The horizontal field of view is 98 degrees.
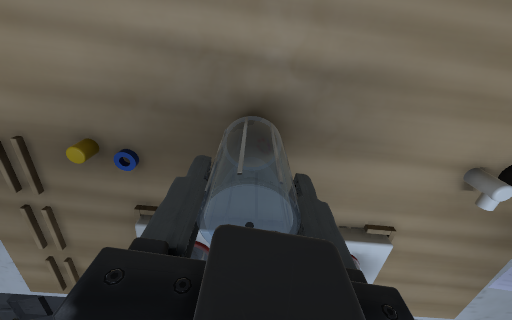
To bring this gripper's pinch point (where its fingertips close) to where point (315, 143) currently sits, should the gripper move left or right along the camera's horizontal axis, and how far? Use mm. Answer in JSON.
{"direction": "right", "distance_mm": 65}

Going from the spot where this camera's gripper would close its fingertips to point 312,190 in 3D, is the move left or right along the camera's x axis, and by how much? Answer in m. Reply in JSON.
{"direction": "right", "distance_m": 0.038}

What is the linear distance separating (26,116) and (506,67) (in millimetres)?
441

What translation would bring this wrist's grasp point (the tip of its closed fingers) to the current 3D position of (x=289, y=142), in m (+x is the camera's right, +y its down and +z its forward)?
(0.038, -0.033, 0.071)

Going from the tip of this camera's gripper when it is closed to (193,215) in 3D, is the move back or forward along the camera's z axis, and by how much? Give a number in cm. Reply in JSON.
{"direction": "back", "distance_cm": 5.8}

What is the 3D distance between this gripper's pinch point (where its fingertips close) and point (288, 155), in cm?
8.9

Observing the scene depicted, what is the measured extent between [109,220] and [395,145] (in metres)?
0.340

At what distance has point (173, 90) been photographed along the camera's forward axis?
204 mm

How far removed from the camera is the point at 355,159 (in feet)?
0.779

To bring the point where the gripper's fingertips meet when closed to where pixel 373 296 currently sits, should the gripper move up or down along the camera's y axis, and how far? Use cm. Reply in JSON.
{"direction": "down", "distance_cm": 2.8}

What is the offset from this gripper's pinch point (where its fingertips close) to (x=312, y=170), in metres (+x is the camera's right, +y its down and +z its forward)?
(0.065, -0.004, 0.086)

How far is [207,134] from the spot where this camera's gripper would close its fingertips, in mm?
90

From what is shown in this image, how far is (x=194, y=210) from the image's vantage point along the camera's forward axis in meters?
0.102

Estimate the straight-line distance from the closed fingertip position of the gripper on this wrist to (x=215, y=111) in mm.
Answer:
90

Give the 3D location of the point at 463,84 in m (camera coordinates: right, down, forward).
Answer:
(0.187, -0.068, 0.202)

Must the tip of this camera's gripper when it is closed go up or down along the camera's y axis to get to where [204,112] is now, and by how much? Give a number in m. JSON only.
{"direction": "up", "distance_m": 0.060}

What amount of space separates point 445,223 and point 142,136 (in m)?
0.369

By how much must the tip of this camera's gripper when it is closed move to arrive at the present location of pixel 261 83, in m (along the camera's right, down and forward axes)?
(0.009, -0.084, 0.044)

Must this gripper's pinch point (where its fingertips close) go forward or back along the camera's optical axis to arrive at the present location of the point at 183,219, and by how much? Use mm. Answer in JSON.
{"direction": "back", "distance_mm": 63}

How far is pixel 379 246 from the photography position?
10.31 inches
